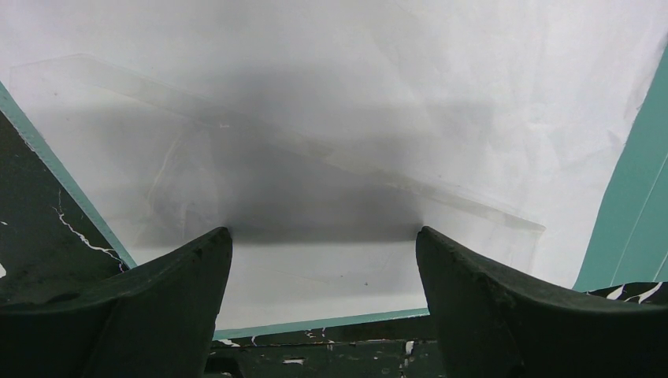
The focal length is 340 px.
<question>Looking at this photo, what's the depth of the point at 300,125?
A) 250 millimetres B) 119 millimetres</question>
<answer>B</answer>
<question>So how far away from us is the point at 406,69 in this picture?
A) 179 millimetres B) 108 millimetres</question>
<answer>B</answer>
<question>How far is the point at 277,194 from where the picture was taken?
A) 137 millimetres B) 245 millimetres</question>
<answer>A</answer>
<question>Find the distance between the point at 467,173 and the camera.
A) 132 millimetres B) 72 millimetres C) 39 millimetres D) 243 millimetres</question>
<answer>A</answer>
<question>How far into the scene is the point at 463,356, counting from the camera?
A) 177 millimetres B) 98 millimetres C) 321 millimetres D) 582 millimetres</question>
<answer>B</answer>
<question>Depth estimate for the point at 588,112, please.
A) 117 millimetres B) 59 millimetres C) 83 millimetres</question>
<answer>A</answer>
<question>The point at 442,158: more than 95 millimetres from the lens or not?
A) No B) Yes</question>
<answer>B</answer>
<question>How far apart, point to point, are the point at 588,112 and the point at 442,158?
A) 51 millimetres B) 94 millimetres</question>
<answer>A</answer>
